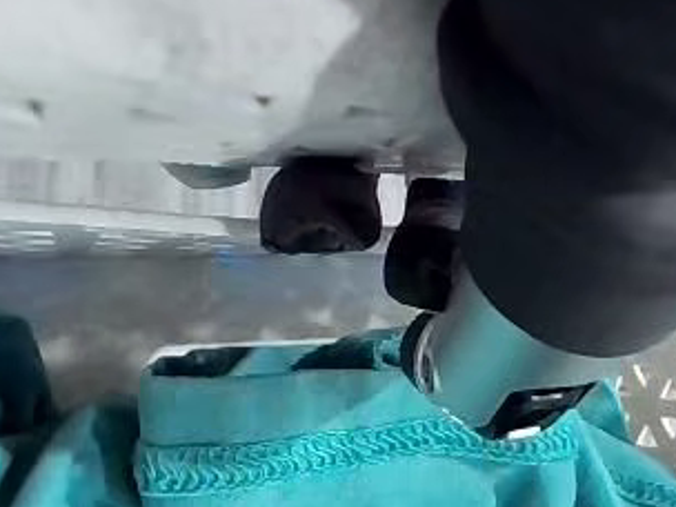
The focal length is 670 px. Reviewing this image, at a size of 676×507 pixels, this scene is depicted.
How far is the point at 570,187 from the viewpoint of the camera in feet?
0.190

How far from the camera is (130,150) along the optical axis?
0.077 metres

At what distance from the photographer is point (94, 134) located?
2.85 inches

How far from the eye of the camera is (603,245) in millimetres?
59

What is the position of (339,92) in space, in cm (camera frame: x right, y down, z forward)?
(0.0, -1.6, 6.7)

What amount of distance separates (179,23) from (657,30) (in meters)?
0.038

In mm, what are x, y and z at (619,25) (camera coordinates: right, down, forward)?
(21, -17, 46)

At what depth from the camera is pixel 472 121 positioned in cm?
6.1

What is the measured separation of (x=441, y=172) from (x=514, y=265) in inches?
1.09

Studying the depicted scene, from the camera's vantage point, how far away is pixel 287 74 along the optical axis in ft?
0.211

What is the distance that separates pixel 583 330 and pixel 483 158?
0.076ft

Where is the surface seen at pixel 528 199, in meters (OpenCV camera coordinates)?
(0.018, -0.005, 0.061)

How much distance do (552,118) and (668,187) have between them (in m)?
0.012

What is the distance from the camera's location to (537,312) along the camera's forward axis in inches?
2.84

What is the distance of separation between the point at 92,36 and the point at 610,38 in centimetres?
4.0

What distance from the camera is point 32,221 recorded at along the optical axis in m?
0.117

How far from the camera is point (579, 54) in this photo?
50 millimetres
